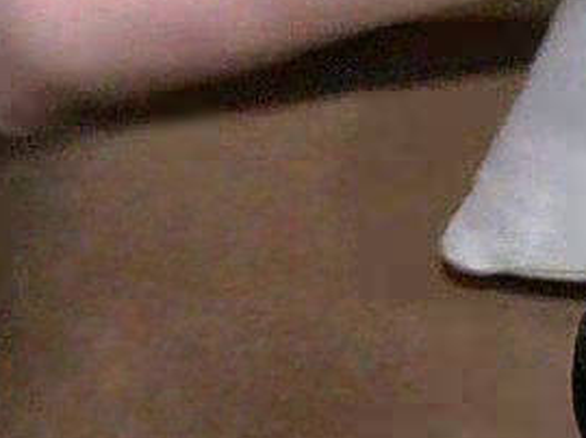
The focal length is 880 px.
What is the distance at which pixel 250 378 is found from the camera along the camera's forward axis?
0.33 meters

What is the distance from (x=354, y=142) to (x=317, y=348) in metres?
0.10

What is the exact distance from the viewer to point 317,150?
1.258ft

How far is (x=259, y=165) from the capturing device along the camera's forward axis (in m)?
0.39

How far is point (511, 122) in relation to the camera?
29.8cm

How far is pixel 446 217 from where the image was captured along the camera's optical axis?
1.150 feet

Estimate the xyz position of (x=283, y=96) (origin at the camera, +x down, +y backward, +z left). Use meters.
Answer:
(-0.055, -0.405, 0.006)

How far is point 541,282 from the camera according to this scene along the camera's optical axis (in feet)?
1.07

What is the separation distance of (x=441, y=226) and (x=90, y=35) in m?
0.15

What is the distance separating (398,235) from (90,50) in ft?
0.45

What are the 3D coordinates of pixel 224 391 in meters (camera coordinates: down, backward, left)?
(0.065, -0.330, 0.026)

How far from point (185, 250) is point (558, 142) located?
6.20 inches

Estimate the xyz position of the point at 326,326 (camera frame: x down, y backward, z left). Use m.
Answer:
(0.041, -0.334, -0.012)

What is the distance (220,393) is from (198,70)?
125mm

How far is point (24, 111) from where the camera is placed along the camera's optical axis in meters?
0.38

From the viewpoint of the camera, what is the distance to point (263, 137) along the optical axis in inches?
15.49

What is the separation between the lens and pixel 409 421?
310mm

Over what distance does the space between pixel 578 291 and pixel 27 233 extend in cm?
23.4

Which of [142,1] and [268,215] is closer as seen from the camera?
[142,1]
